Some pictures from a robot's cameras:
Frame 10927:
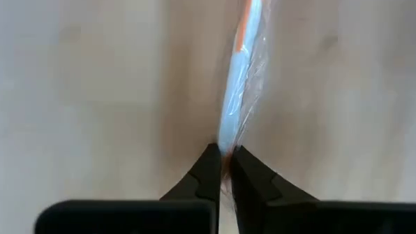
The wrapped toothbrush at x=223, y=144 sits 0.102 metres from the camera.
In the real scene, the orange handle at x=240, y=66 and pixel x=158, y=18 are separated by 0.039 metres, point to point.
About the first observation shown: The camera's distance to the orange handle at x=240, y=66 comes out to 0.096 metres.
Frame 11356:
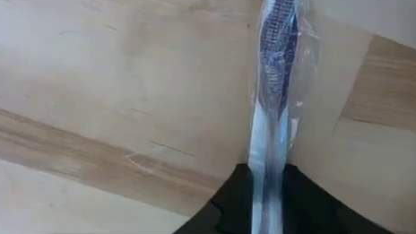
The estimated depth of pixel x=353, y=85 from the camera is 0.097 metres.
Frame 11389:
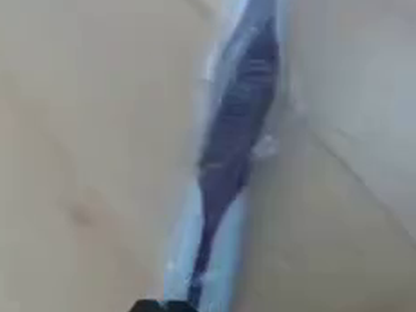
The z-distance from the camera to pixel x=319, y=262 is 0.116 metres.
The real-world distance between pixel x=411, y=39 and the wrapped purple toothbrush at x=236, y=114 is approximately 0.035 metres.
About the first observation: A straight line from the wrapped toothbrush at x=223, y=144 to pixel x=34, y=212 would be 0.096 metres long.
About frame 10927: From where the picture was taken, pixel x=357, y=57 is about 0.104 metres away.
